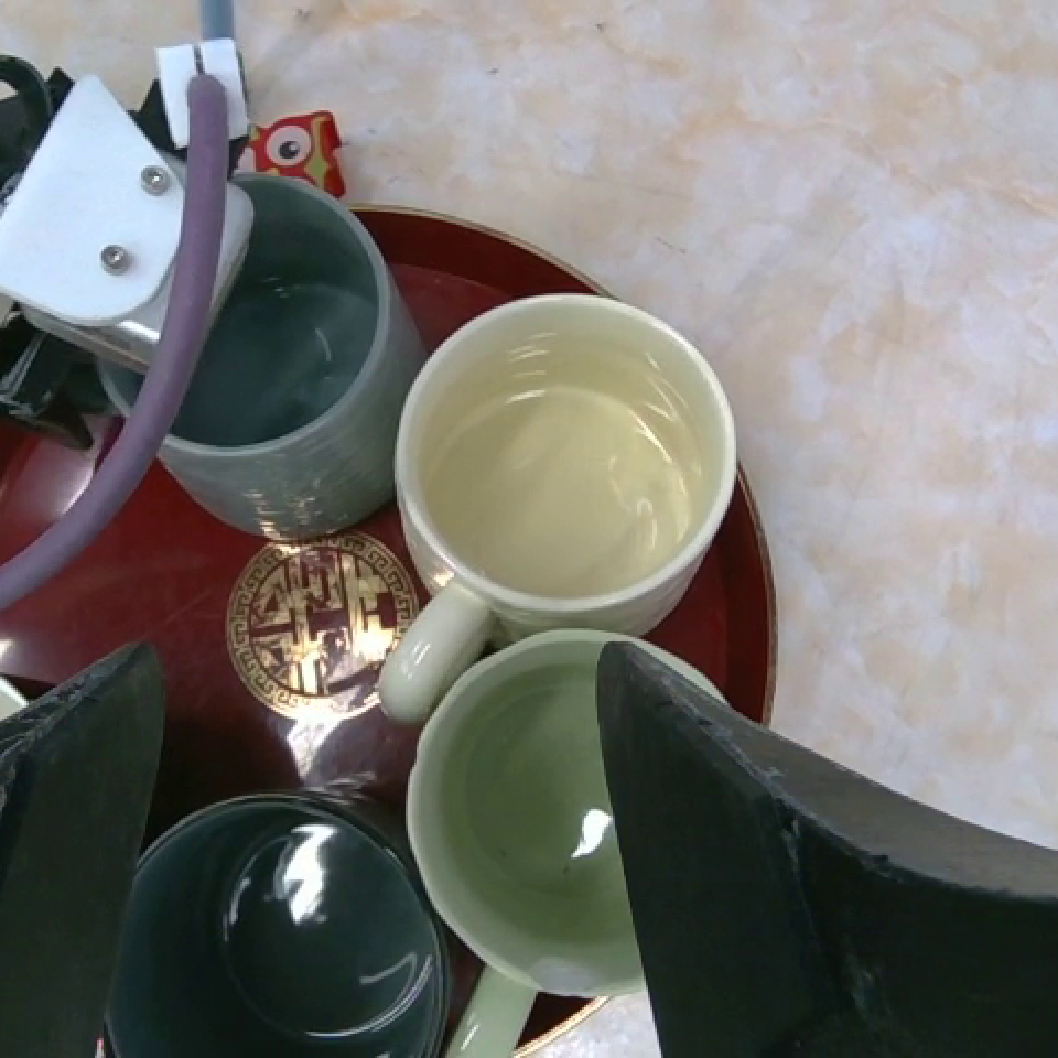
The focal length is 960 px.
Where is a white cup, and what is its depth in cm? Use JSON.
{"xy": [569, 468], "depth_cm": 33.5}
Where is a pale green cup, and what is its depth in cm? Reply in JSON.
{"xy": [510, 803], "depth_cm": 27.0}
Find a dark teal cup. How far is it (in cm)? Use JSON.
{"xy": [283, 948], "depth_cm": 30.9}
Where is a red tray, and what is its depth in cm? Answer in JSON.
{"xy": [270, 618], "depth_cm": 34.5}
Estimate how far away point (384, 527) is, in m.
0.347
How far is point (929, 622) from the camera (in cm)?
32.0
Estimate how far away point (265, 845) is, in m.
0.312
